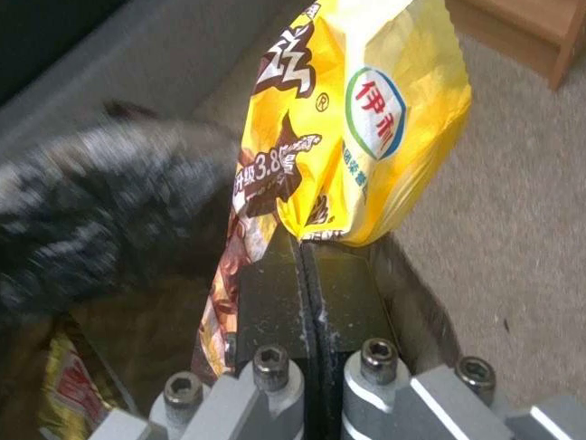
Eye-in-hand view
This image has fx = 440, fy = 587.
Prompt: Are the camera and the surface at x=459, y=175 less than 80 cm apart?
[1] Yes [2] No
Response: [1]

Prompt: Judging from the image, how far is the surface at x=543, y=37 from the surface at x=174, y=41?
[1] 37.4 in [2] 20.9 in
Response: [2]

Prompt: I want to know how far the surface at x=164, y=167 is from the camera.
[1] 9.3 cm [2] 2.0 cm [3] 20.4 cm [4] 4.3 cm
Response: [3]

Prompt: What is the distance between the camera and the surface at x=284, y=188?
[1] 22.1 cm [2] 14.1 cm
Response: [2]

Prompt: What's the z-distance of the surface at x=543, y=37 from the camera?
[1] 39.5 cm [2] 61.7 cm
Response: [2]

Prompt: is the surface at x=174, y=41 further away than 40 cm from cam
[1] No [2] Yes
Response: [2]

